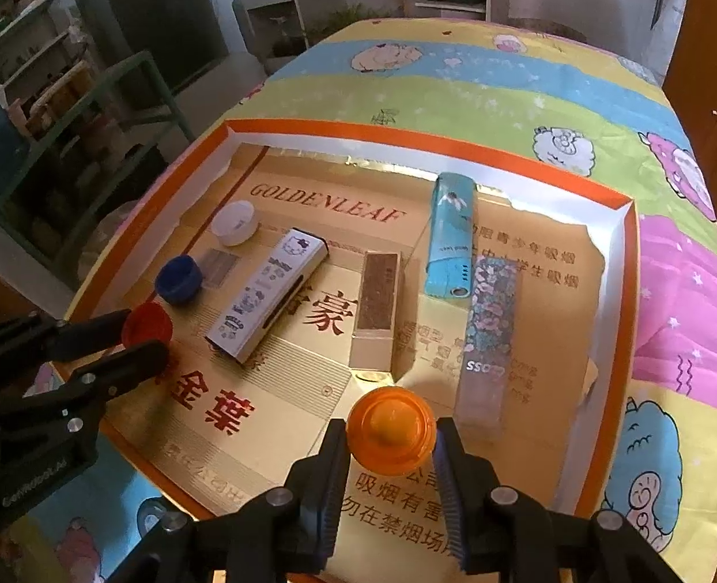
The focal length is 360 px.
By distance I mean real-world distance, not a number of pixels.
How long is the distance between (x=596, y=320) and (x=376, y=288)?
0.11 m

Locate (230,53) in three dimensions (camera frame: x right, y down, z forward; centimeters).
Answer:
(-104.3, -189.5, 219.7)

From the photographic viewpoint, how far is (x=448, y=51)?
34.9 cm

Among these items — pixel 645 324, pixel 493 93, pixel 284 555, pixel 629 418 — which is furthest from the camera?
pixel 493 93

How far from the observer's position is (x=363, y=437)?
4.37 inches

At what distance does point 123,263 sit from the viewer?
0.21 m

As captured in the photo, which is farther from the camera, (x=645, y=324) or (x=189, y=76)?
(x=189, y=76)

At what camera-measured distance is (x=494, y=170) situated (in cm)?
19.1

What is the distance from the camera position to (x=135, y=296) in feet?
0.70

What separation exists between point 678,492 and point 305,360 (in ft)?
0.67

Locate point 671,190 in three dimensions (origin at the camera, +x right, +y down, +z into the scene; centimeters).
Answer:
(24.1, -9.3, 19.0)

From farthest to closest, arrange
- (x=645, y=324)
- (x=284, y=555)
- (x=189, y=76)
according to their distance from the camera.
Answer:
1. (x=189, y=76)
2. (x=645, y=324)
3. (x=284, y=555)

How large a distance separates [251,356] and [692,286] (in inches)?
10.53

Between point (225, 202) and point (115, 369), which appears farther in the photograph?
point (225, 202)

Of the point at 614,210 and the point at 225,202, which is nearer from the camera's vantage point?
the point at 614,210

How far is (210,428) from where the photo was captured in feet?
0.49

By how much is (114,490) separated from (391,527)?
16.8 cm

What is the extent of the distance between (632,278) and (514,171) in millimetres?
91

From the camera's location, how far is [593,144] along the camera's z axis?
0.22 metres

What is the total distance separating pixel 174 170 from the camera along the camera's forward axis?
0.24m

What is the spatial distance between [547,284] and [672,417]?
0.330 ft

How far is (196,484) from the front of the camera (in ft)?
0.42

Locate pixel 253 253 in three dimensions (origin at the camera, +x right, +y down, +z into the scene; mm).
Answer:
(-65, -24, 211)
